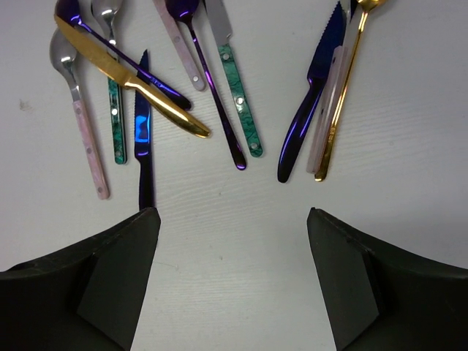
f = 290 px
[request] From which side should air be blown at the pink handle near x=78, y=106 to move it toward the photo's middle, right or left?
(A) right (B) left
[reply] (B)
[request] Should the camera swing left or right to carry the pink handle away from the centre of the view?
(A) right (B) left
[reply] (A)
